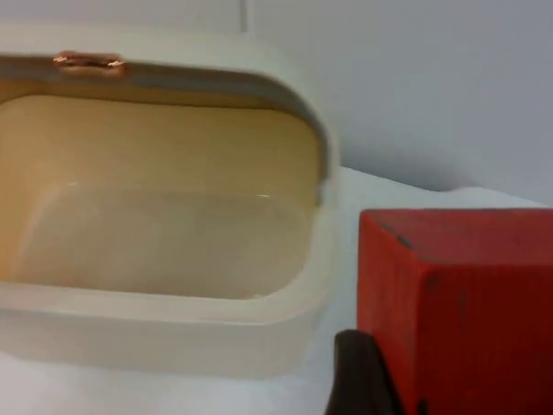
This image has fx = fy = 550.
1. Which one is farther, camera-wise: the red block at (469, 315) or the cream box at (161, 250)?
cream box
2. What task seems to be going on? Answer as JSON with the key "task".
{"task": "moving a red block, perhaps to put it in the cream box"}
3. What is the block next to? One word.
Box
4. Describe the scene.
An open, empty-looking cream box with rounded corners and a small copper-coloured piece on its rim sits on a white surface. A red block is close to the camera on the right, with a dark gripper finger beside it. The background is plain and pale.
5. The spot at (58, 369) or the spot at (298, 165): which one is farther away from the camera?
spot at (298, 165)
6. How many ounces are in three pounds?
There are 48 ounces in three pounds.
